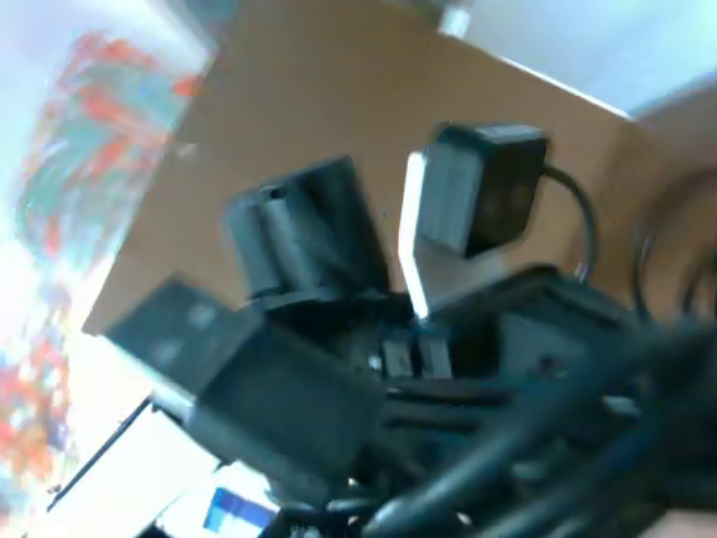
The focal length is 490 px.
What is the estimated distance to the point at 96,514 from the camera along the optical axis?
31.6 cm

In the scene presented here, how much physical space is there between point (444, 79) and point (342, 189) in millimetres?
753

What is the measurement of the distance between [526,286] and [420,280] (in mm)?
44

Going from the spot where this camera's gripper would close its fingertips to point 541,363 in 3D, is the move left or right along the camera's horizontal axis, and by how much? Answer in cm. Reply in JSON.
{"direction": "right", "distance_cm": 5.7}

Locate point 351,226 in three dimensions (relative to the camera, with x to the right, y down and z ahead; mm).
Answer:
(-3, -20, 232)

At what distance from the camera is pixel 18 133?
8.194ft

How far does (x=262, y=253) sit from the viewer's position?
0.772 feet

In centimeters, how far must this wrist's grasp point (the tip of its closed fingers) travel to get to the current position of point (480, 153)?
9.9

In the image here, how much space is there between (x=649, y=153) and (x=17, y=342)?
9.445ft

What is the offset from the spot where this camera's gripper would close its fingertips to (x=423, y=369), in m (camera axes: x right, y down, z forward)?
(0.019, 0.000, 0.072)

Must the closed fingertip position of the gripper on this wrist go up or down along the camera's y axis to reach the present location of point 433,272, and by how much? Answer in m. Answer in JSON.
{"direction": "up", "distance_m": 0.033}

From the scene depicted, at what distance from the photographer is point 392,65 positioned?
2.947 feet

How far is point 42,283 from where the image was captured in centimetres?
250.5

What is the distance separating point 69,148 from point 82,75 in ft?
1.23

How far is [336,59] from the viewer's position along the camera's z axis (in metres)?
0.90

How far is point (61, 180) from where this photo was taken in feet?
8.19

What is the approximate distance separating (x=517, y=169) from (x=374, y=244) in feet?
0.30

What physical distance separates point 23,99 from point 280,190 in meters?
2.92

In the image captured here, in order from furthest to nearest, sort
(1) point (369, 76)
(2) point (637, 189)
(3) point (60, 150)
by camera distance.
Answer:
(3) point (60, 150) → (1) point (369, 76) → (2) point (637, 189)

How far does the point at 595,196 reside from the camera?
34.52 inches

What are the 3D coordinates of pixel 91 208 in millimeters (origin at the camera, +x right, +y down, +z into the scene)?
(-1347, -307, 2490)

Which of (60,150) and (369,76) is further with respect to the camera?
(60,150)

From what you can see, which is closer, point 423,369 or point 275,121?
point 423,369

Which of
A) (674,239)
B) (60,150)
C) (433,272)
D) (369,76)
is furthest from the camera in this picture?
(60,150)

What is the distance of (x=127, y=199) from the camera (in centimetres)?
247.9

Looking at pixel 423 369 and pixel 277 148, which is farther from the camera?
pixel 277 148

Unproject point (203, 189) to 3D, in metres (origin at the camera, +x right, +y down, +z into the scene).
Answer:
(-0.290, -0.151, 0.925)
